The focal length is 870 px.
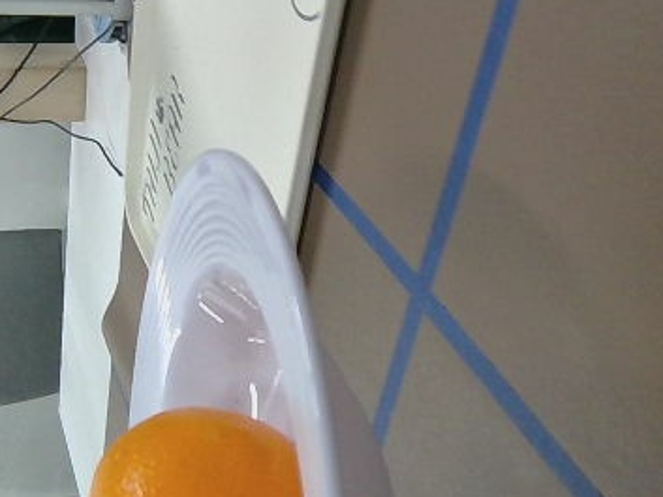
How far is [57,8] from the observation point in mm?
589

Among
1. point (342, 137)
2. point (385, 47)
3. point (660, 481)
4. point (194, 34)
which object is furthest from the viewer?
point (194, 34)

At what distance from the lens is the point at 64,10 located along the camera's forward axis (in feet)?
1.95

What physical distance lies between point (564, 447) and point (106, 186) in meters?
1.05

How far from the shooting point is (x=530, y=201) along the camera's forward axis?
282mm

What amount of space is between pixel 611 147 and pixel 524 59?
4.5cm

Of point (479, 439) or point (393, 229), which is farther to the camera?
point (393, 229)

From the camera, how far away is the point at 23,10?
57.6 centimetres

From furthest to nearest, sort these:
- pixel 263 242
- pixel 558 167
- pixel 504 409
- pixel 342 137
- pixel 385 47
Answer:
pixel 342 137 > pixel 385 47 > pixel 504 409 > pixel 558 167 > pixel 263 242

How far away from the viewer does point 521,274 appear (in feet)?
0.95

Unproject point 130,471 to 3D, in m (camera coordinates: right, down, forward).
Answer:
(-0.044, 0.049, 0.188)

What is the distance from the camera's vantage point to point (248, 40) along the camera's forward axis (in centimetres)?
46.1

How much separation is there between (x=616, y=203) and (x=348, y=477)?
0.12 meters

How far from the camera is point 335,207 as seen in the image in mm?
399

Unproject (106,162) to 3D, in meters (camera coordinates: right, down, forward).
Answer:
(-0.327, -0.125, 1.231)

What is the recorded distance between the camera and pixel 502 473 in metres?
0.31

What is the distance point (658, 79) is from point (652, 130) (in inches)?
0.53

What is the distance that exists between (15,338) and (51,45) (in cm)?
103.9

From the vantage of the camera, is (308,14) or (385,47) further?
(308,14)

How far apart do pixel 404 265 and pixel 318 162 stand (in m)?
0.08

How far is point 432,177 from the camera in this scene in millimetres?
328

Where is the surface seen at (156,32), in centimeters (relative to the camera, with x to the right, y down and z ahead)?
(-12.3, -15.3, 59.8)

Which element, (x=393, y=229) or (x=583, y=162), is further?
(x=393, y=229)
